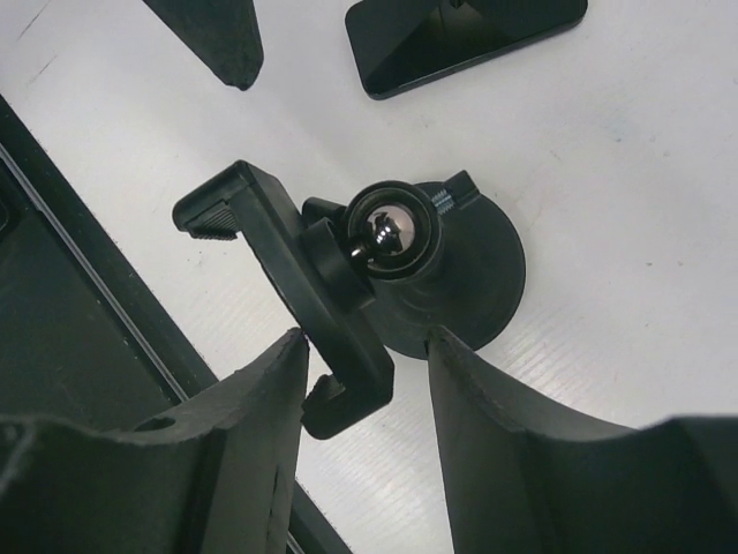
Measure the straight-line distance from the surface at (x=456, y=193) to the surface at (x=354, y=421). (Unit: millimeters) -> Estimated: 68 mm.
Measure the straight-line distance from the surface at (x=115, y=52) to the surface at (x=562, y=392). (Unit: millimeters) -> Estimated: 409 mm.
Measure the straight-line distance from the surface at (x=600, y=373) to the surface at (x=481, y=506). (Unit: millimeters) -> Estimated: 219 mm.
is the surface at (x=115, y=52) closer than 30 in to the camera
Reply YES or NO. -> YES
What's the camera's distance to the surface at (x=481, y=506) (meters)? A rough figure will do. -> Maybe 0.08 m.
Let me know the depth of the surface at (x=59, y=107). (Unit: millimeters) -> The camera is 359 mm from the surface at (x=59, y=107).
